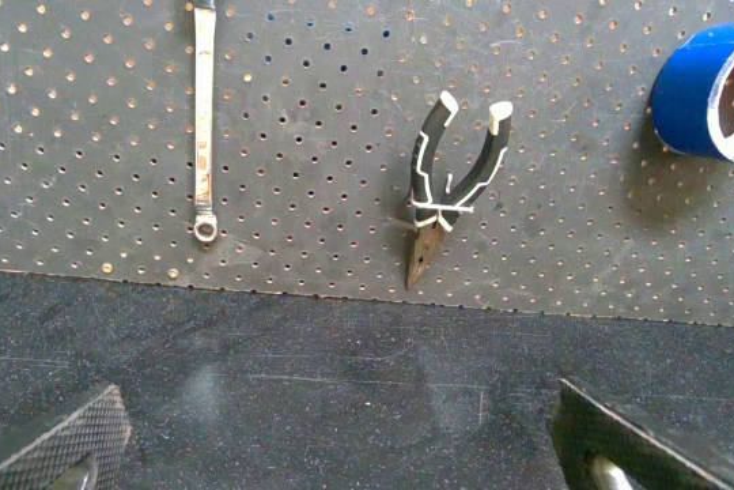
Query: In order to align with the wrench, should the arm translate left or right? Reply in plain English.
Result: From what I can see, left.
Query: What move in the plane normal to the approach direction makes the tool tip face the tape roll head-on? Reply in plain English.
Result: 9.1 in right and 1.6 in up, roughly.
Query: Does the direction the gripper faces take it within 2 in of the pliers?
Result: No.
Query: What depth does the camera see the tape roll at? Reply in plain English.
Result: Roughly 11.1 in from the viewpoint.
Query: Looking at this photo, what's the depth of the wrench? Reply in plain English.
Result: Estimated at 12.9 in.
